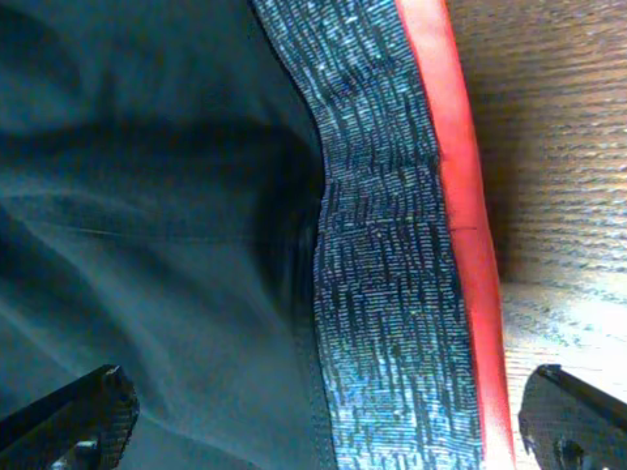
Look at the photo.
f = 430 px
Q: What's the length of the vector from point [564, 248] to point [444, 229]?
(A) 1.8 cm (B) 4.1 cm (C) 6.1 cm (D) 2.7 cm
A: B
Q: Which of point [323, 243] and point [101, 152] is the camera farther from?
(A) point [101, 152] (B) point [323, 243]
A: A
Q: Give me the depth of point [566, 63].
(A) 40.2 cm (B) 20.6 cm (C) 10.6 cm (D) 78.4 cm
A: C
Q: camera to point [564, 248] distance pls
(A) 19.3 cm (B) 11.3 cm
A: B
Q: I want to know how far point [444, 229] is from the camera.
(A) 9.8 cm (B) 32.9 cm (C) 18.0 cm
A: A
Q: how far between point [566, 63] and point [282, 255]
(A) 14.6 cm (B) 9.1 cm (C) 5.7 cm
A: B
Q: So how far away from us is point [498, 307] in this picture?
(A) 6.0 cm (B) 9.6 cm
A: B
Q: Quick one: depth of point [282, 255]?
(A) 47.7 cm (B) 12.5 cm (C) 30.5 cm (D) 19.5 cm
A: B
